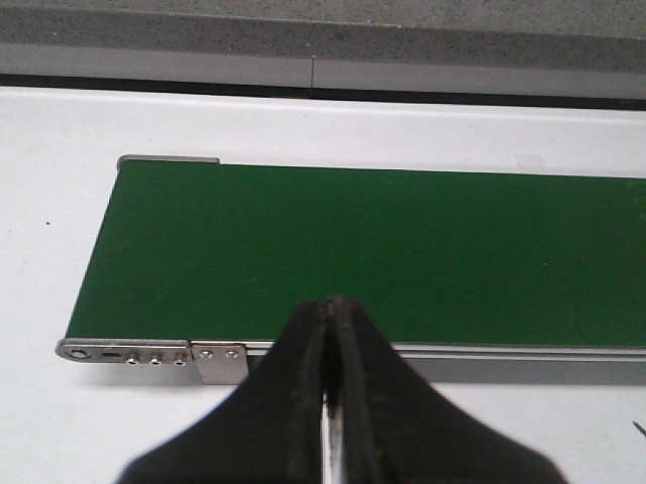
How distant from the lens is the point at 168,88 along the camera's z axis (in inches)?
21.48

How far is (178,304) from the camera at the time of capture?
1.052 feet

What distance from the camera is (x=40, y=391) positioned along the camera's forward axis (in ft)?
1.14

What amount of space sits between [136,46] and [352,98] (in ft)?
0.75

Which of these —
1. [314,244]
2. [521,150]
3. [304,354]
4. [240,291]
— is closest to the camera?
[304,354]

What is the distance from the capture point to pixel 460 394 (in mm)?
366

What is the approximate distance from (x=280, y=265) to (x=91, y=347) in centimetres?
12.6

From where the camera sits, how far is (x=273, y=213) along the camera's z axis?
1.212 feet

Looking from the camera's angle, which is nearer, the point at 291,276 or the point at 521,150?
the point at 291,276

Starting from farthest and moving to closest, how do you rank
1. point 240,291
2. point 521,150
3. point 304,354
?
point 521,150
point 240,291
point 304,354

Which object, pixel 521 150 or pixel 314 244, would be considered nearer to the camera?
pixel 314 244

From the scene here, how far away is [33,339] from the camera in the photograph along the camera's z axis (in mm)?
370

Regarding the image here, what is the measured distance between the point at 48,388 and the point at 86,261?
10.4 cm

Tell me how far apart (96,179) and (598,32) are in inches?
19.70

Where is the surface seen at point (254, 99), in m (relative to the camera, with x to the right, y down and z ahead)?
(-0.076, -0.132, 0.544)

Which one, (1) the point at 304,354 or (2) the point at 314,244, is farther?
(2) the point at 314,244

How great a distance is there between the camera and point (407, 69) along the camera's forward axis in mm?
520

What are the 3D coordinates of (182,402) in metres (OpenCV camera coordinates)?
(-0.100, 0.129, 0.350)

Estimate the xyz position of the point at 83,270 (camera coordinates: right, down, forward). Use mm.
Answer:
(-196, 42, 407)

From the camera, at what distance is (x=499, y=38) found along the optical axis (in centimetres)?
48.5

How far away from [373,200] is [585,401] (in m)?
0.21

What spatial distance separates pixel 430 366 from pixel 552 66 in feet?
1.11

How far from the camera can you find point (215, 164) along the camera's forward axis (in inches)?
15.48
